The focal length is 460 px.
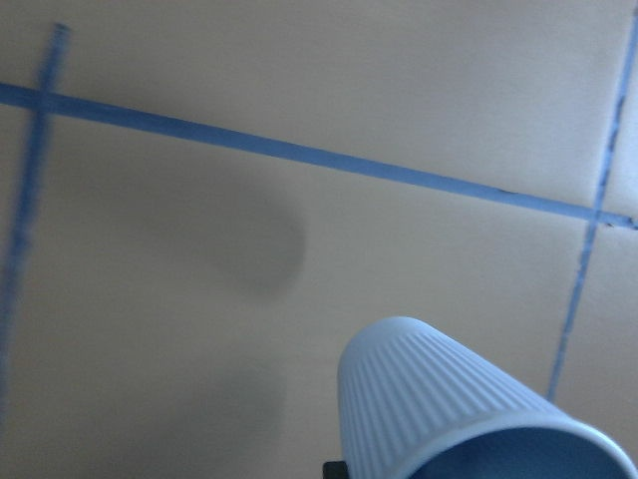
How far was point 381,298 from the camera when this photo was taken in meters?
0.31

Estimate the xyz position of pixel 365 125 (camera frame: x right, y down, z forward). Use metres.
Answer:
(0.029, -0.073, 0.289)

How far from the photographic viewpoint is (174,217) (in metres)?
0.26

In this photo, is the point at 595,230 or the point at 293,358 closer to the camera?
the point at 293,358

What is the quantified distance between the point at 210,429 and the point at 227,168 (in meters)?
0.16

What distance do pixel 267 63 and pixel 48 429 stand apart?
232 mm

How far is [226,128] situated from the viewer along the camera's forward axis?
0.26m

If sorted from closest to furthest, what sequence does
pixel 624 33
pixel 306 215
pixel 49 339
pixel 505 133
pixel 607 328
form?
pixel 49 339 < pixel 306 215 < pixel 505 133 < pixel 624 33 < pixel 607 328

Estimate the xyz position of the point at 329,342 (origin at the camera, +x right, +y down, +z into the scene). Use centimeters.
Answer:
(0.7, 6.6, 30.3)

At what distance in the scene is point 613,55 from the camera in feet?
1.18

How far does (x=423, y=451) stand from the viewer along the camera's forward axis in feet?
0.49

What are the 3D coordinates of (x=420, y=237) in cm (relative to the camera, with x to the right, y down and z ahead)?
(6.9, -0.4, 31.7)

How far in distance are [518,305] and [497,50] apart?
189 millimetres

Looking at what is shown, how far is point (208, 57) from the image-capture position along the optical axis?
0.25 meters

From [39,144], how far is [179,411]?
0.538 ft

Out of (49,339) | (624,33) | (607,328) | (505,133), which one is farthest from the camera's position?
(607,328)

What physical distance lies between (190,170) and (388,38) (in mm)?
146

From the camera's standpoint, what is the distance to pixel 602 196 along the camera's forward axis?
37.9cm

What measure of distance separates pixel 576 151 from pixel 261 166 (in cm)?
25.2

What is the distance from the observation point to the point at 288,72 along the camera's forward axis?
0.27 meters

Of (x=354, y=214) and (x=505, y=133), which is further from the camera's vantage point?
(x=505, y=133)

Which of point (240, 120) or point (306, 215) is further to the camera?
point (306, 215)

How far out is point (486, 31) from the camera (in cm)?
31.2
